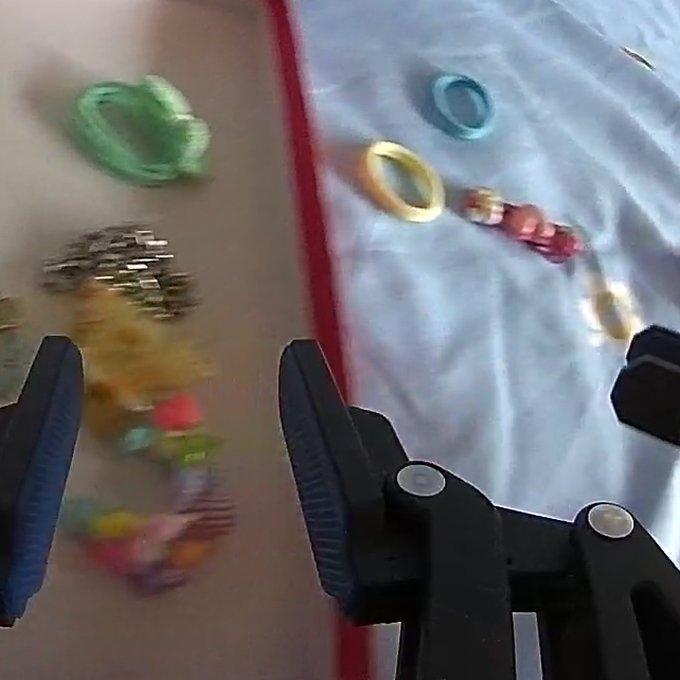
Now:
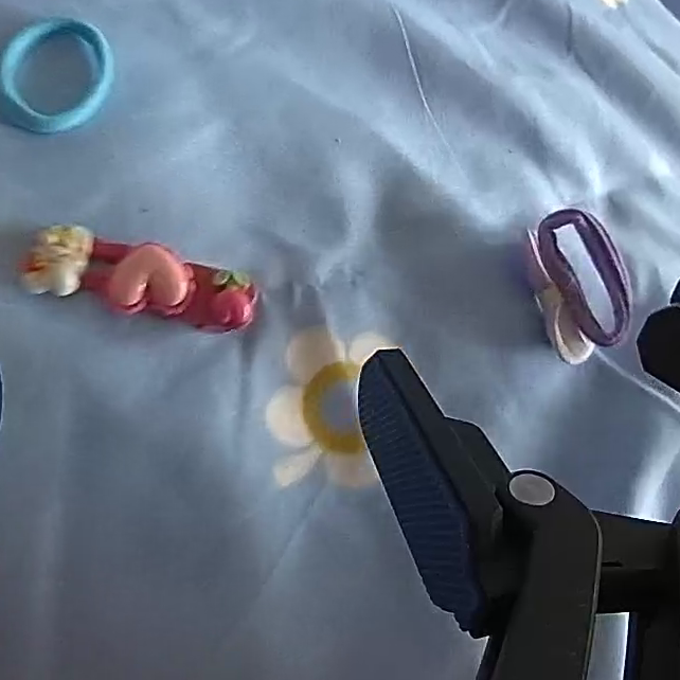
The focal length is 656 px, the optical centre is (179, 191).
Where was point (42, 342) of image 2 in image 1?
[480, 246]
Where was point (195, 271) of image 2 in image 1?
[553, 224]
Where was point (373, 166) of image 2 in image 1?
[614, 196]
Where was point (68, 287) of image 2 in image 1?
[493, 219]
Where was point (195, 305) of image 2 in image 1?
[553, 242]
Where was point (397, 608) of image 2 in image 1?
hidden
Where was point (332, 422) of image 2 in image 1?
[609, 321]
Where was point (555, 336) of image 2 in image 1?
out of view
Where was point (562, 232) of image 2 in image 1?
out of view
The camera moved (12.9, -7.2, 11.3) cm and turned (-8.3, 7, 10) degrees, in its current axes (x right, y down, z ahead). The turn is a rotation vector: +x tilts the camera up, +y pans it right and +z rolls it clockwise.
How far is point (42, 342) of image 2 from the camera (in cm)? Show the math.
In image 1: (480, 246)
Lens distortion: too large to triangulate
Depth by eye: about 15.7 cm
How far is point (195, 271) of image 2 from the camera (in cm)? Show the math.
In image 1: (553, 224)
Lens distortion: too large to triangulate
Depth by eye: about 16.8 cm
